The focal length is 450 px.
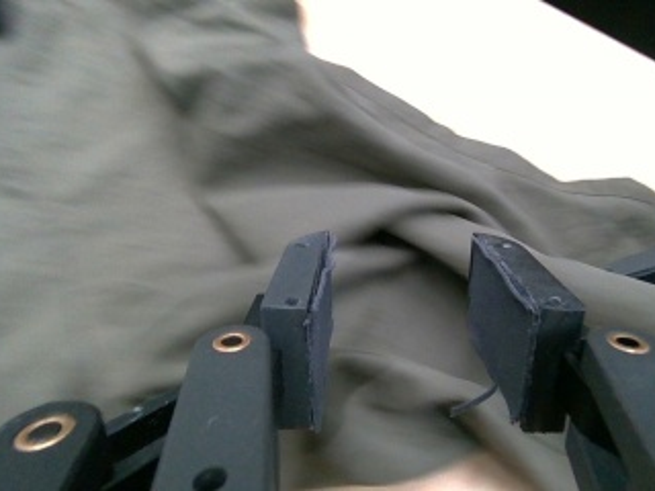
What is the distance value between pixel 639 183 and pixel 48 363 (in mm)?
284

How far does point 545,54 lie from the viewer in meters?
0.314

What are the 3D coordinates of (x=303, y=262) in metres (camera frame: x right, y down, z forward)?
(-0.005, 0.004, 0.090)

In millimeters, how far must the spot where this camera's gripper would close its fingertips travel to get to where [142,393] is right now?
84

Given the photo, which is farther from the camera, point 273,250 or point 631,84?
point 631,84

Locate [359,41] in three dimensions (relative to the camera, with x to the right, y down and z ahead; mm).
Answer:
(21, -130, 281)

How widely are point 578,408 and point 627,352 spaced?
0.039 ft

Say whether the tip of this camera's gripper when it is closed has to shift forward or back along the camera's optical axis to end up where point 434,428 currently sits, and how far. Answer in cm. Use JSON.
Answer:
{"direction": "forward", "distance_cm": 4.2}

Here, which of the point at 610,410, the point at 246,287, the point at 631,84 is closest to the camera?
the point at 610,410

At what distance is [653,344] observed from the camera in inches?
2.57

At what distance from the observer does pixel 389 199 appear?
0.188m

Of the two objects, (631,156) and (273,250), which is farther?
(631,156)

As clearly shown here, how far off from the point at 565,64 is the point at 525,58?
0.034m

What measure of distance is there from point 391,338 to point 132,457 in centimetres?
11.7

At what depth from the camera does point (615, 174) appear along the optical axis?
0.820 ft

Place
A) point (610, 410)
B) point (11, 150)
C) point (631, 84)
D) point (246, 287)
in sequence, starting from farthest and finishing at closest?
1. point (631, 84)
2. point (11, 150)
3. point (246, 287)
4. point (610, 410)

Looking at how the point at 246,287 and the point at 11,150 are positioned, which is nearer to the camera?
the point at 246,287

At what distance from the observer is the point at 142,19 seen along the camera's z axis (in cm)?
24.9

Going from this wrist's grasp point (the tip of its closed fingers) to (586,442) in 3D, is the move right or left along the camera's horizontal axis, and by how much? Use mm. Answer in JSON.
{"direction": "right", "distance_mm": 21}

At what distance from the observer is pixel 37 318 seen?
0.152 metres

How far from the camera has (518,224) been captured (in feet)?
0.680

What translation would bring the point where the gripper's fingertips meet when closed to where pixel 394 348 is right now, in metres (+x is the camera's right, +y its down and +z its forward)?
(0.007, 0.032, 0.056)

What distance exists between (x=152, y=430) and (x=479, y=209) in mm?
165

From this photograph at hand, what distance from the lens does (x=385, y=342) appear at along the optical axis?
0.554 feet

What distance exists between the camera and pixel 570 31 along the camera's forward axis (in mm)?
340

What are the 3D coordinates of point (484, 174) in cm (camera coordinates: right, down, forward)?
(8.0, -3.6, 22.2)

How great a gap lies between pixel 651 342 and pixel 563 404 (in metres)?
0.017
